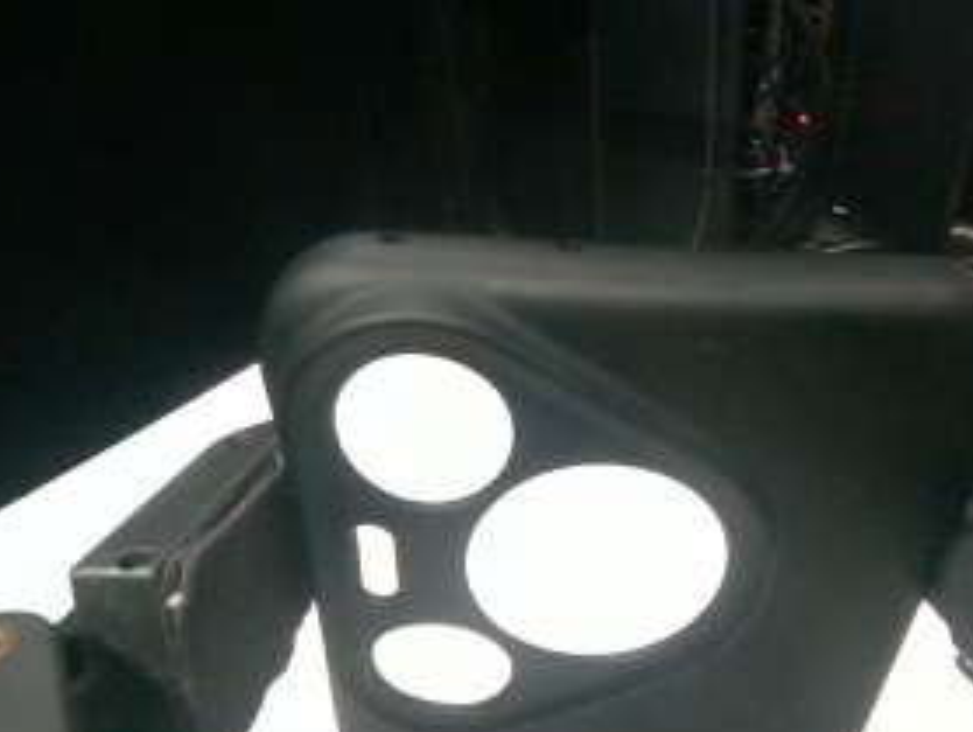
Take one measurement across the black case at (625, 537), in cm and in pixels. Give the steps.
Real size ~ 6.9 cm
Edges: (309, 537), (950, 537)
Size in pixels = 950 - 309 = 641 px
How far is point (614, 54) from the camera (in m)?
1.35
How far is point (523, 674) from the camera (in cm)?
8.9
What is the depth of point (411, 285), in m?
0.07
